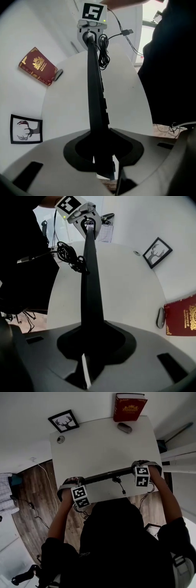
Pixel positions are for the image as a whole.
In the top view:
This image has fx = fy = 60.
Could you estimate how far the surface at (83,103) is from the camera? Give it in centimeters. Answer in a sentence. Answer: From the viewpoint of this photo, the surface at (83,103) is 24.3 centimeters away.
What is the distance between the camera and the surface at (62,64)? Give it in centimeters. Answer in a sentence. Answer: In this image, the depth of the surface at (62,64) is roughly 44.3 centimeters.
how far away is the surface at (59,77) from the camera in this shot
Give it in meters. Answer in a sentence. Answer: The camera sees the surface at (59,77) at a depth of 0.369 meters.
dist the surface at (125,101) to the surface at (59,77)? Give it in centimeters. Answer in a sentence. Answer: The Euclidean distance from the surface at (125,101) to the surface at (59,77) measures 44.6 centimeters.
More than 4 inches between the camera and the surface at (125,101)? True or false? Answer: True.
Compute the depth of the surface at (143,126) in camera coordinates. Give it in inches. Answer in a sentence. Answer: The distance from the camera to the surface at (143,126) is 6.0 inches.
